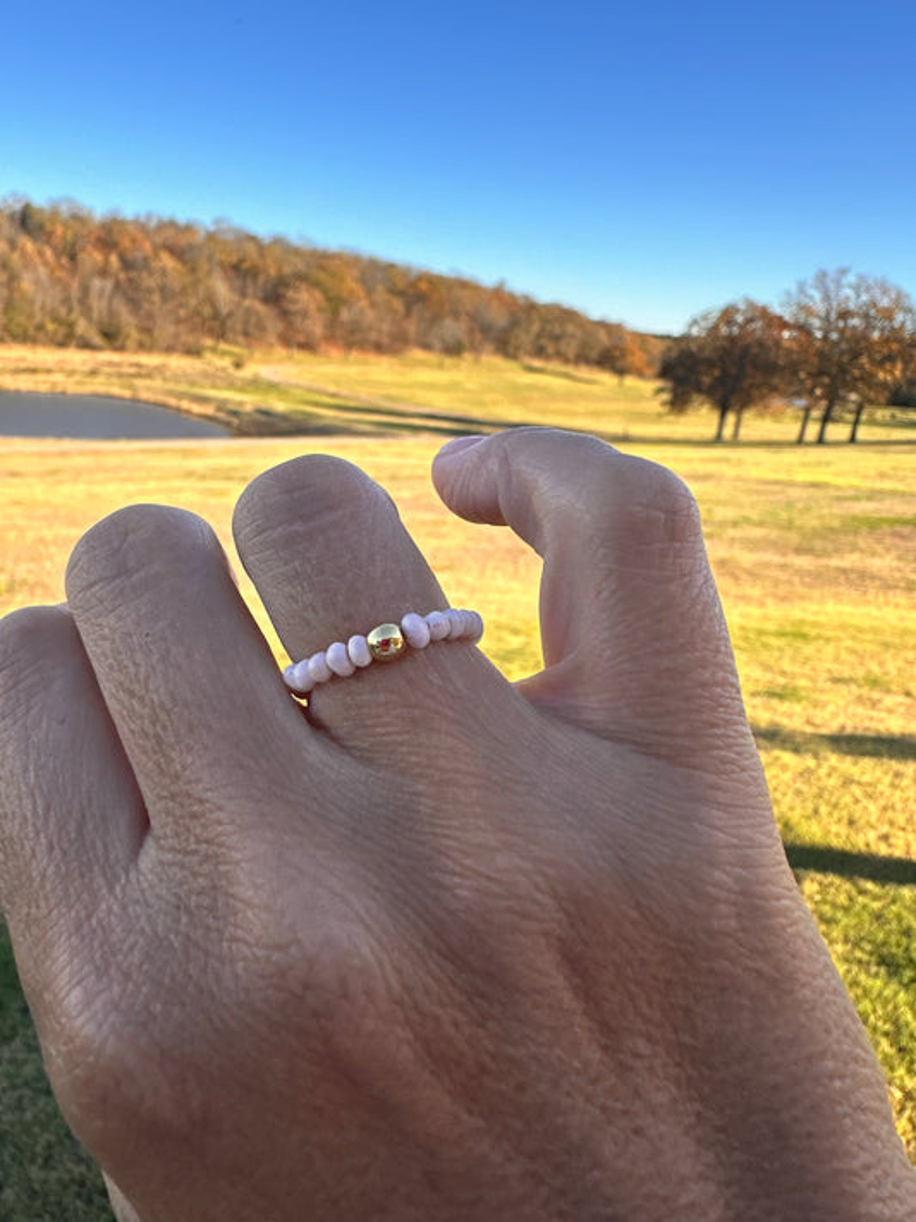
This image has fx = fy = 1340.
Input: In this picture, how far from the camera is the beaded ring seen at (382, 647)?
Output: roughly 137 mm
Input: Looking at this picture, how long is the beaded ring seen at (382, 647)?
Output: roughly 21 mm
